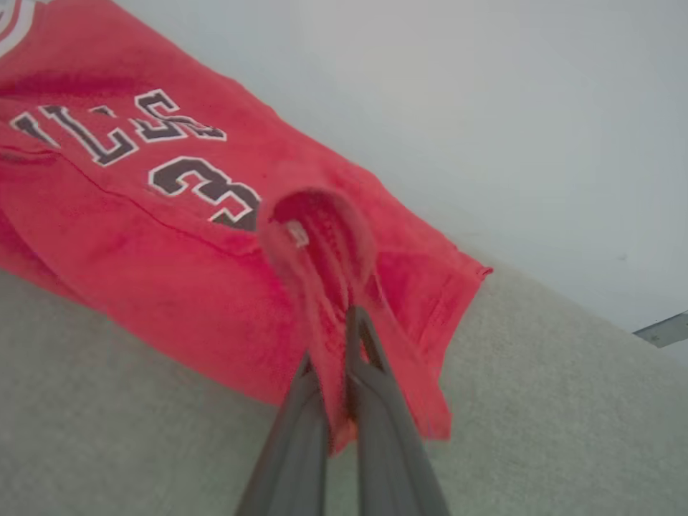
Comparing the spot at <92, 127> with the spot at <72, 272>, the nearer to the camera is the spot at <72, 272>.
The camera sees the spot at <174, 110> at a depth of 26.9 centimetres.
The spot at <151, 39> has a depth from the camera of 27.5 centimetres.
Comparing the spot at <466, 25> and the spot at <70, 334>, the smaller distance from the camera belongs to the spot at <70, 334>.
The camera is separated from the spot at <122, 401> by 16.1 centimetres.
